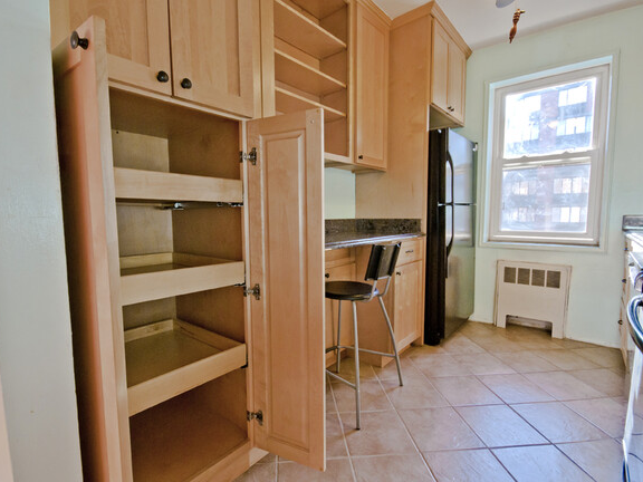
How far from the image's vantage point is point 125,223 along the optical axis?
1.49m

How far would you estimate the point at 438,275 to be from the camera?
2.50 metres

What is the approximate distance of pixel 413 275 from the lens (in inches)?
94.4

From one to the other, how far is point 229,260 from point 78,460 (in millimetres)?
796

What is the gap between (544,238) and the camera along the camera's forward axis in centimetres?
290

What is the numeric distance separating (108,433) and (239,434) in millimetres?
735

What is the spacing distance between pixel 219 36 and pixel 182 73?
0.79ft

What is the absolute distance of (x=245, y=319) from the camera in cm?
132

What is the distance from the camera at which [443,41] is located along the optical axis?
8.36 feet

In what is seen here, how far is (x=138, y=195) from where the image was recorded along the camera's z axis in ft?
3.15

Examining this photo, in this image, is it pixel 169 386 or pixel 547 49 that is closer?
pixel 169 386

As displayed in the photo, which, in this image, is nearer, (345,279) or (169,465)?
(169,465)

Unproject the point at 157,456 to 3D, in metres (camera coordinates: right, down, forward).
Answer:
(-0.67, 0.88, 1.25)

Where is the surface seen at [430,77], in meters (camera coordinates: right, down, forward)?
(0.83, -1.25, 2.40)

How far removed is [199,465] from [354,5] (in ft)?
9.04

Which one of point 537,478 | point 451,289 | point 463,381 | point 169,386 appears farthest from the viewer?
point 451,289

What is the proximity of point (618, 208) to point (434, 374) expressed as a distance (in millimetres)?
1996

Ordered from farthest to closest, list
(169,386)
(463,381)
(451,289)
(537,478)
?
1. (451,289)
2. (463,381)
3. (537,478)
4. (169,386)

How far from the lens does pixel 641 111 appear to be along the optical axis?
243cm

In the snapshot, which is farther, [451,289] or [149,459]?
[451,289]

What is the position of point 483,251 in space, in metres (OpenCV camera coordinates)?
(1.59, 0.10, 3.11)

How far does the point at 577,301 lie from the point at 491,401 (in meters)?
1.54

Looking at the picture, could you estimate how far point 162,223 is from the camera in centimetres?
163
